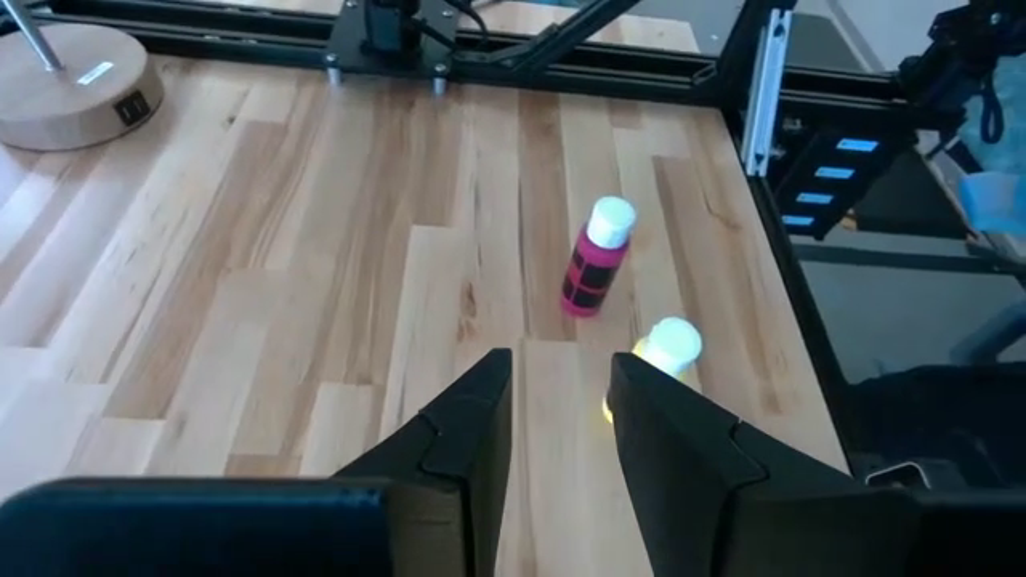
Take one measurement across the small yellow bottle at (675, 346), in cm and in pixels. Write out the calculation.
Real size ≈ 2.6 cm
Endpoints: (651, 331), (694, 358)
Apparent size = sqrt((694 - 651)^2 + (358 - 331)^2) = 51 px
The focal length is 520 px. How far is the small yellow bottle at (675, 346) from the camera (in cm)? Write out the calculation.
Distance = focal length * real size / apparent size = 520 * 2.6 / 51 = 26.5 cm
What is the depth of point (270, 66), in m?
0.528
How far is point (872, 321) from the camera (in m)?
1.519
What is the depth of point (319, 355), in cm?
35.4
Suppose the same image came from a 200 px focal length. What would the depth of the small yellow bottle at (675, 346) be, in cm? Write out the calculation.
Distance = focal length * real size / apparent size = 200 * 2.6 / 51 = 10.2 cm
